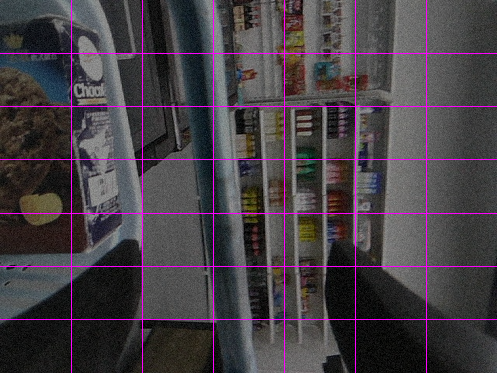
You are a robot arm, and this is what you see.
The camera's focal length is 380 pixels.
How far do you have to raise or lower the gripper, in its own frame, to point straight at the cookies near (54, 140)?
Target offset 0.012 m up.
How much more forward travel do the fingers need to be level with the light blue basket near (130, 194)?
Estimated 0.142 m.
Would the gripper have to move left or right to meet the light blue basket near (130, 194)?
Left, no doubt.
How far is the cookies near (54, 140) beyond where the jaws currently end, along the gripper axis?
Roughly 0.096 m ahead of the tips.
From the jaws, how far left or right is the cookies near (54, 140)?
It's 0.095 m to the left.
